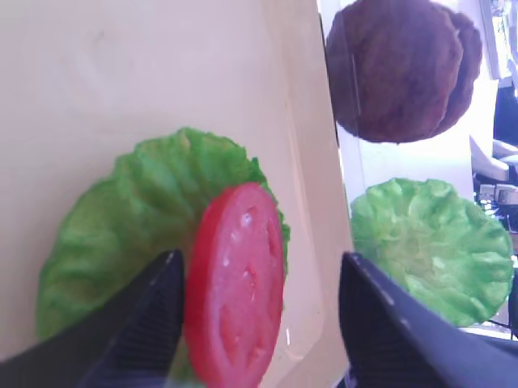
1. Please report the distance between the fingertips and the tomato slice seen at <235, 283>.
approximately 15 mm
